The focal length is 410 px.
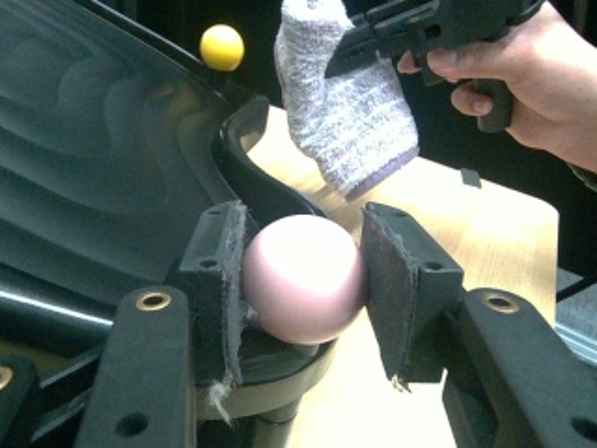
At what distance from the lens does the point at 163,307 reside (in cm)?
6.9

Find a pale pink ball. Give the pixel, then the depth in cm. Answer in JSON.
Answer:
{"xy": [303, 288], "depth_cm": 9.4}

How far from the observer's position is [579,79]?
25.4cm

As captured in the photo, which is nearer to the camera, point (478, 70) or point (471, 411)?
point (471, 411)

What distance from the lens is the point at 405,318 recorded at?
0.079 metres

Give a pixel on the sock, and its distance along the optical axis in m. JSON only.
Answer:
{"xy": [349, 112], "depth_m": 0.284}

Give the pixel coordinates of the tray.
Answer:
[38,140]

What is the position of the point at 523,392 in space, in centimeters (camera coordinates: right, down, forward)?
(2.9, 2.2, 5.4)

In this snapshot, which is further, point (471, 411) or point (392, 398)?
point (392, 398)

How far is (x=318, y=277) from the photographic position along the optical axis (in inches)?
3.76

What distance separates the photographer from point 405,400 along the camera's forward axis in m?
0.232

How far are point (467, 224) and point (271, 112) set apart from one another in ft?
1.037

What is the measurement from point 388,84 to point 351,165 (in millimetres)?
59

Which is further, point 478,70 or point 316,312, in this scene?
point 478,70

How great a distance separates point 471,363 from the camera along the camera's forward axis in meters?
0.069

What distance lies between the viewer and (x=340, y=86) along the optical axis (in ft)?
0.917

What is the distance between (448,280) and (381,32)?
0.728ft

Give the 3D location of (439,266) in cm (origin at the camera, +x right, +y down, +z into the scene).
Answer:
(2.6, 0.8, 7.8)

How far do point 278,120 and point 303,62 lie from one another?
307mm

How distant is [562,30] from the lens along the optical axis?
0.254m
